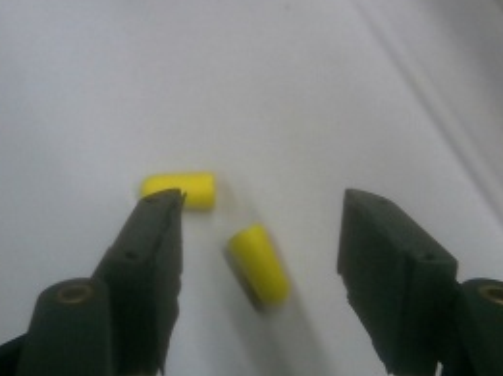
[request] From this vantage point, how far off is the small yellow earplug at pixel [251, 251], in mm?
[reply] 136 mm
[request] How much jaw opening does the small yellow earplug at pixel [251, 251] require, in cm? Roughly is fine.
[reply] 1 cm
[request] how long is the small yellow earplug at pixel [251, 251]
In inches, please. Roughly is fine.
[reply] 1 in
